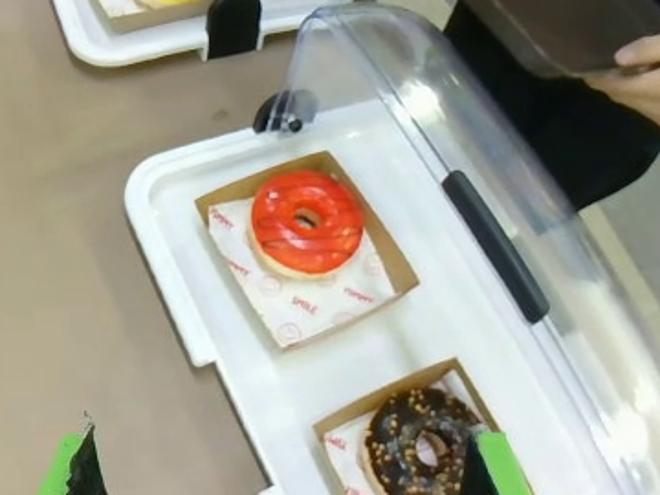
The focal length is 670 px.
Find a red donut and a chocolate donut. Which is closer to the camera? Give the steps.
Red donut: pixel (307, 217), depth ≈ 52.3 cm
Chocolate donut: pixel (428, 415), depth ≈ 45.7 cm
Compare the depths: 45.7 < 52.3
Closer: chocolate donut
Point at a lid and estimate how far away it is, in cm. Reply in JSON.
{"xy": [363, 55], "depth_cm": 41.0}
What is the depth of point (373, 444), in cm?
44.4
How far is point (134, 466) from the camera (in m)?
0.446
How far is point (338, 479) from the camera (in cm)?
44.2
